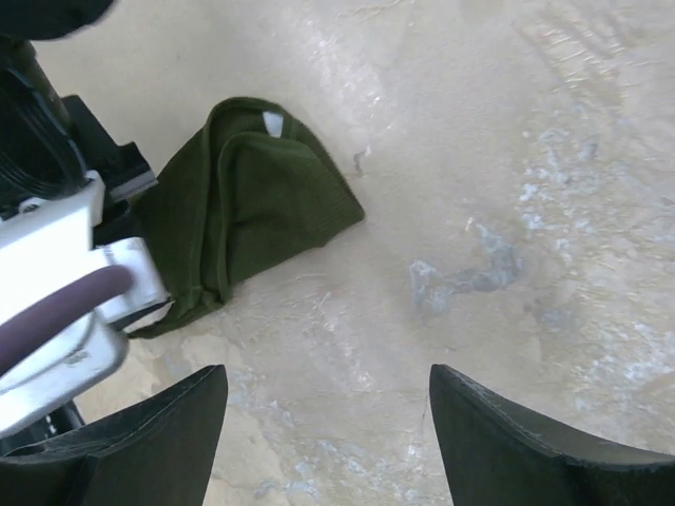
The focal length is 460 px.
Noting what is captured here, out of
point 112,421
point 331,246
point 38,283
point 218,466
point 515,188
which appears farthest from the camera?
point 218,466

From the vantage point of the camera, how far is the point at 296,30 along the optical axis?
0.855 ft

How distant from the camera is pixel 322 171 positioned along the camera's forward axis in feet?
0.81

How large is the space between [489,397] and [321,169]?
0.17 metres

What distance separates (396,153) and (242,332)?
0.14 m

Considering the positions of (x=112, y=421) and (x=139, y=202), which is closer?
(x=112, y=421)

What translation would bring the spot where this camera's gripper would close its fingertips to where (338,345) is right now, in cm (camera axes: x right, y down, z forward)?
(0.4, 1.4, 10.9)

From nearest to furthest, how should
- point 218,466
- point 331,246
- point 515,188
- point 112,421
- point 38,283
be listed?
point 112,421, point 38,283, point 515,188, point 331,246, point 218,466

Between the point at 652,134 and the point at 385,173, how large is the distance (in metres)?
0.12

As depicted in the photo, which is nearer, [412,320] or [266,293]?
[412,320]

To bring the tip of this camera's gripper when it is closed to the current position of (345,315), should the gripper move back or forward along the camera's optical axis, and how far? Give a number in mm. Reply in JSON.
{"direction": "forward", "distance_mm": 108}

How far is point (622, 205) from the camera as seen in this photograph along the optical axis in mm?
213

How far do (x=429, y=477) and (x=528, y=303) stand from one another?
0.10m

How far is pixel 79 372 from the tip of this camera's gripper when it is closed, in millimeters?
71

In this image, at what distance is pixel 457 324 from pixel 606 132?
0.12m

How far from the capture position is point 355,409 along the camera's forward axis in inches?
9.92

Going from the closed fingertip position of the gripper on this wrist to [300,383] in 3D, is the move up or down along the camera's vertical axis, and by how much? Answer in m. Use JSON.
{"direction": "down", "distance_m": 0.037}

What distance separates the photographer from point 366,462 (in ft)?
0.82

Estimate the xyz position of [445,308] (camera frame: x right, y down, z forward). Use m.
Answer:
(0.056, 0.029, 0.237)

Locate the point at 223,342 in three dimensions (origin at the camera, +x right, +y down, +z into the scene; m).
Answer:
(-0.070, 0.054, 0.277)

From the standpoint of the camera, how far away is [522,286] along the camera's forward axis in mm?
226

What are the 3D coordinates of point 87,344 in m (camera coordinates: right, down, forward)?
(-0.069, 0.025, 0.123)

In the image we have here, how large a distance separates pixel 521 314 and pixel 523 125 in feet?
0.30

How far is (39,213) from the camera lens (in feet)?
0.47

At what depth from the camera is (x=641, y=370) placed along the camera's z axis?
210mm

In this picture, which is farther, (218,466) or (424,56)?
(218,466)

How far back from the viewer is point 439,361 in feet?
0.78
